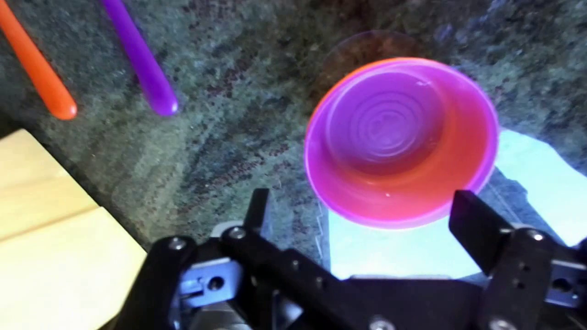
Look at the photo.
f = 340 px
Distance of the surface at (291, 103) relative to the surface at (164, 108)?
A: 98 mm
B: 205 mm
=> A
Distance of the surface at (536, 156) relative to the surface at (531, 30)?
A: 100 mm
B: 208 mm
=> A
Distance of the surface at (196, 213) relative to the surface at (370, 82)?
A: 197 mm
B: 67 mm
C: 338 mm
D: 115 mm
=> A
How far does the surface at (536, 156) lie from the point of view of this shot?
A: 268 mm
B: 170 mm
=> A
Check if the surface at (370, 82) is closer to camera than the surface at (196, 213).
A: No
B: Yes
=> B
So how far away from us is the surface at (164, 108) in this picture?
A: 51 mm
B: 259 mm
C: 151 mm
D: 88 mm
=> B
From this vantage point, how far off is the surface at (291, 103)?
A: 257 mm
B: 831 mm
C: 462 mm
=> A
